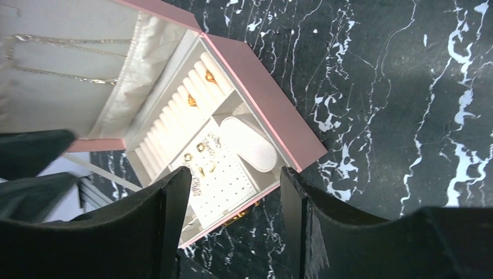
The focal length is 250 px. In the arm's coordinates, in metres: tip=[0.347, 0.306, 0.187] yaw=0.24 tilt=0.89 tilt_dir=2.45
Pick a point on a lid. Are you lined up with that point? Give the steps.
Lid: at (88, 49)
Going straight down, the gripper lands at: (327, 133)
Error right in the image ≈ -0.174 m
Error up in the image ≈ 0.087 m
Image right, in the arm's axes = (cos(yaw), sin(yaw)) = (cos(0.24), sin(0.24)) = (0.971, 0.238)
Image up, in the arm's axes = (-sin(yaw), cos(yaw)) = (-0.238, 0.971)
Move = error right × image right + error up × image up = -0.174 × (0.971, 0.238) + 0.087 × (-0.238, 0.971) = (-0.190, 0.043) m
Target = tip + move = (0.347, 0.306) + (-0.190, 0.043) = (0.157, 0.349) m
Length of the move = √((-0.190)² + 0.043²) = 0.195 m
Lined up (within 0.02 m)? 0.195 ≥ 0.02, so no
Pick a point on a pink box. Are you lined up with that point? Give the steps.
Pink box: at (196, 110)
Going straight down, the gripper lands at: (327, 133)
Error right in the image ≈ -0.134 m
Error up in the image ≈ 0.025 m
Image right, in the arm's axes = (cos(yaw), sin(yaw)) = (cos(0.24), sin(0.24)) = (0.971, 0.238)
Image up, in the arm's axes = (-sin(yaw), cos(yaw)) = (-0.238, 0.971)
Move = error right × image right + error up × image up = -0.134 × (0.971, 0.238) + 0.025 × (-0.238, 0.971) = (-0.136, -0.008) m
Target = tip + move = (0.347, 0.306) + (-0.136, -0.008) = (0.211, 0.298) m
Length of the move = √((-0.136)² + (-0.008)²) = 0.136 m
Lined up (within 0.02 m)? 0.136 ≥ 0.02, so no
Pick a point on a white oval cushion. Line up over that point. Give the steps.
White oval cushion: at (245, 138)
Going straight down, the gripper lands at: (327, 133)
Error right in the image ≈ -0.055 m
Error up in the image ≈ 0.001 m
Image right, in the arm's axes = (cos(yaw), sin(yaw)) = (cos(0.24), sin(0.24)) = (0.971, 0.238)
Image up, in the arm's axes = (-sin(yaw), cos(yaw)) = (-0.238, 0.971)
Move = error right × image right + error up × image up = -0.055 × (0.971, 0.238) + 0.001 × (-0.238, 0.971) = (-0.054, -0.012) m
Target = tip + move = (0.347, 0.306) + (-0.054, -0.012) = (0.293, 0.294) m
Length of the move = √((-0.054)² + (-0.012)²) = 0.055 m
Lined up already (within 0.02 m)? 0.055 ≥ 0.02, so no
